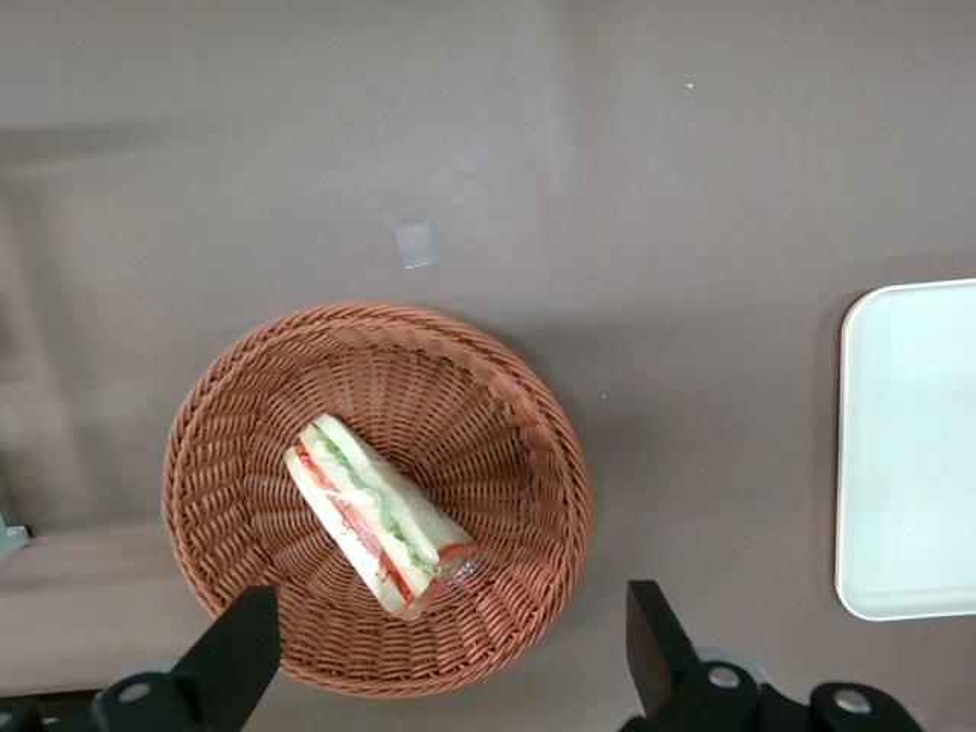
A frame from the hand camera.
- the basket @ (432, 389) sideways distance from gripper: 3.1 cm to the left
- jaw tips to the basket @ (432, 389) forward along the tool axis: 27.5 cm
